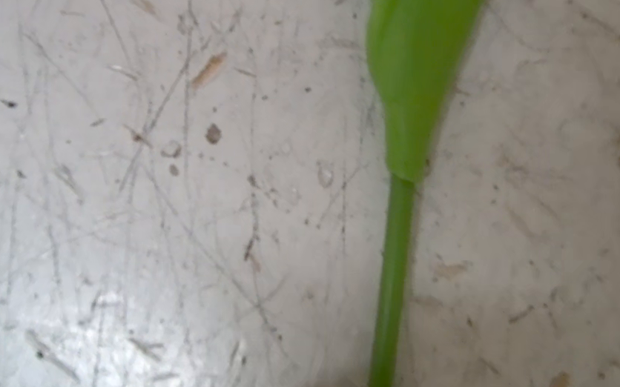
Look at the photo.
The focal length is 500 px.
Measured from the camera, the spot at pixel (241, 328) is 10.5 cm away.
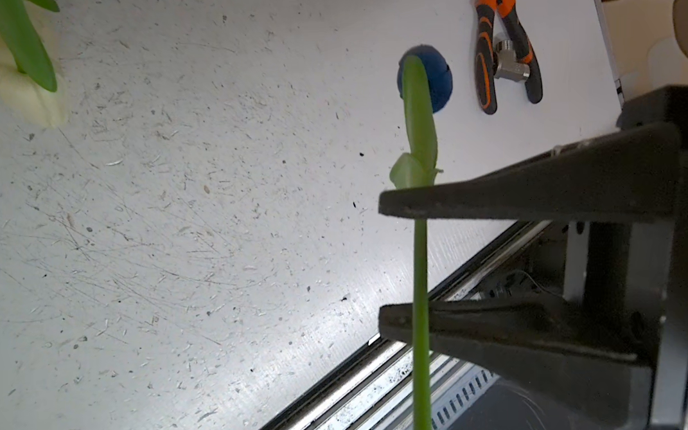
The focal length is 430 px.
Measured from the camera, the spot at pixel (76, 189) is 36.0 cm away.
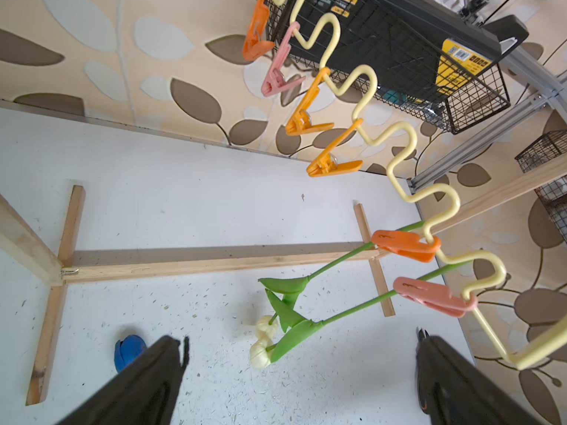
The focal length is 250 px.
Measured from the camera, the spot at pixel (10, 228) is 22.7 cm away.
